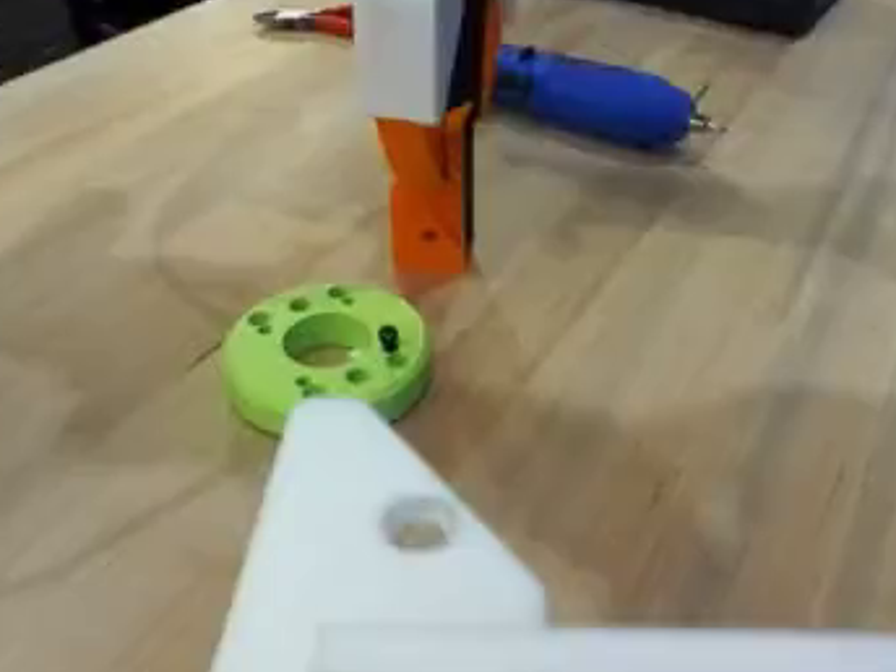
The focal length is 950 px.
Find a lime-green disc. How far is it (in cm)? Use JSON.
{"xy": [326, 339], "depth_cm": 42.9}
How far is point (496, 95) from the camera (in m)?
0.633
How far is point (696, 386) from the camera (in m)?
0.427
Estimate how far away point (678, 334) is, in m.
0.458
